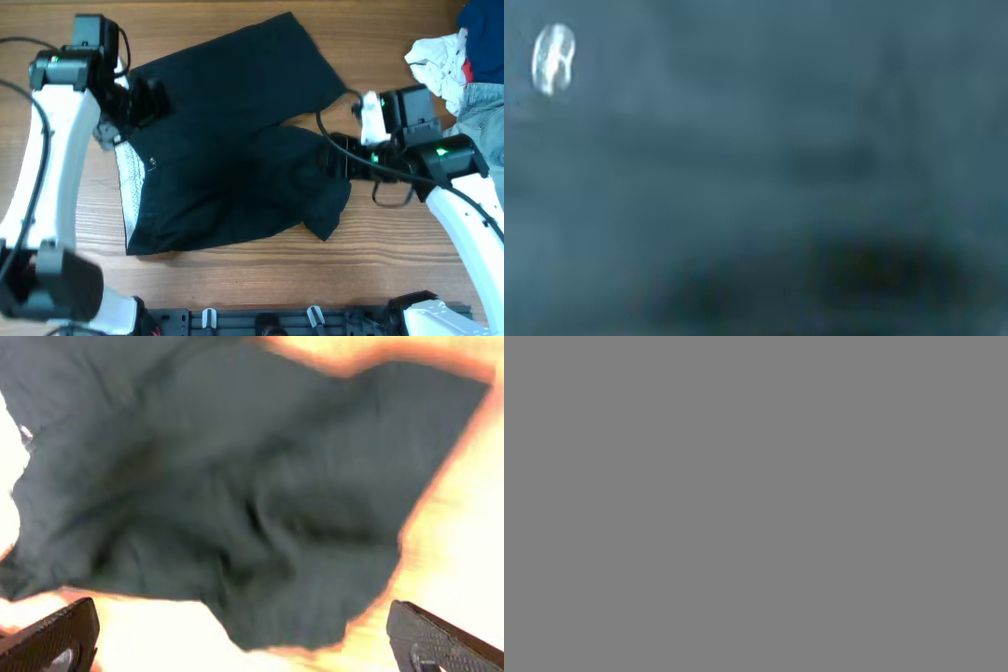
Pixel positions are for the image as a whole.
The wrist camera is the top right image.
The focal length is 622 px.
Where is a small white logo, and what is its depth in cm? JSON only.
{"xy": [554, 58], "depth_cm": 25.7}
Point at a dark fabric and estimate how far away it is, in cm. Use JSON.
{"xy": [886, 157], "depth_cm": 31.0}
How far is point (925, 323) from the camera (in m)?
0.351
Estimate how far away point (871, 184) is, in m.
0.313
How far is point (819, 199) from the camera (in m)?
0.309
